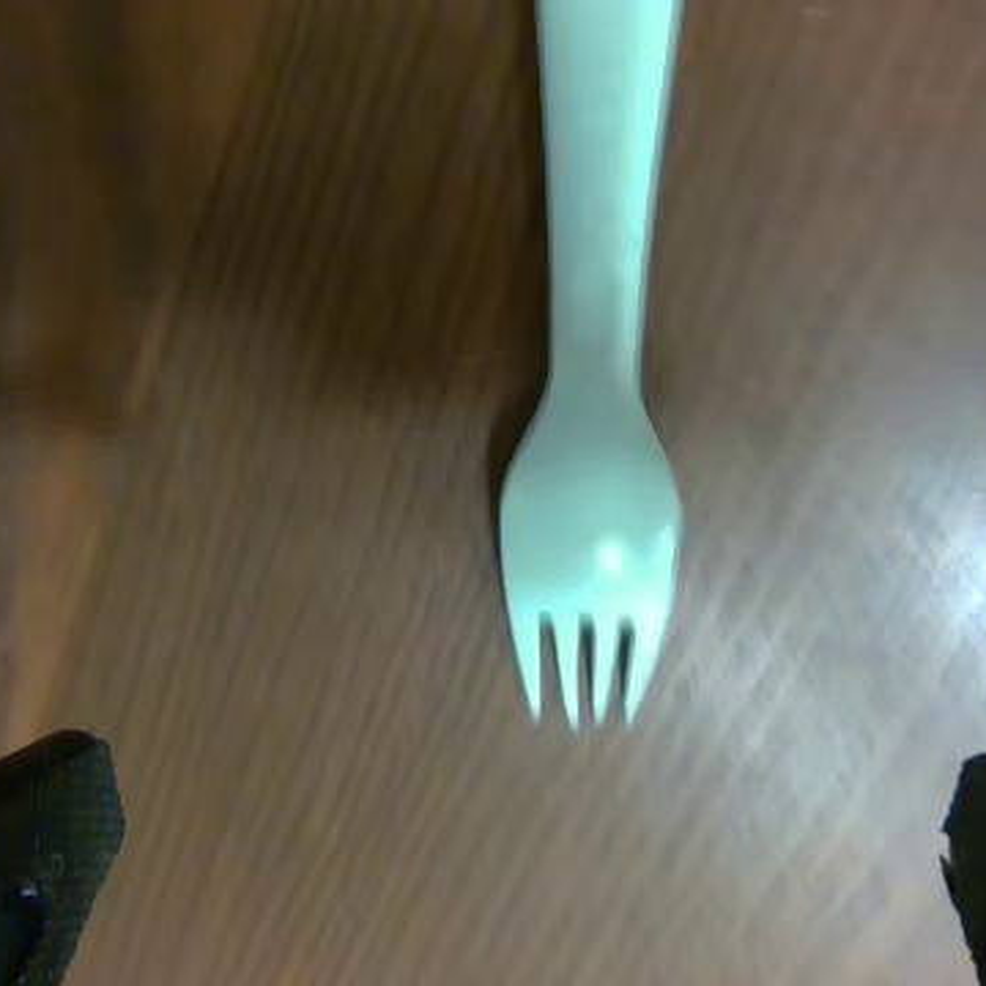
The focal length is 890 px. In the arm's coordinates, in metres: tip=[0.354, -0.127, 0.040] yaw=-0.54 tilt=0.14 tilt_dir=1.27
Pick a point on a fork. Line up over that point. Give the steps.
Fork: pixel (592, 497)
Going straight down, the gripper lands at: (536, 632)
Gap right in the image ≈ 0.008 m
Gap up in the image ≈ 0.023 m
Image right, in the arm's axes = (cos(yaw), sin(yaw)) = (cos(-0.54), sin(-0.54)) = (0.858, -0.514)
Image up, in the arm's axes = (-sin(yaw), cos(yaw)) = (0.514, 0.858)
Move = gap right × image right + gap up × image up = 0.008 × (0.858, -0.514) + 0.023 × (0.514, 0.858) = (0.019, 0.016) m
Target = tip + move = (0.354, -0.127) + (0.019, 0.016) = (0.373, -0.111) m
Distance to move = √(0.019² + 0.016²) = 0.025 m
Lined up before moving (within 0.02 m)? 0.025 ≥ 0.02, so no
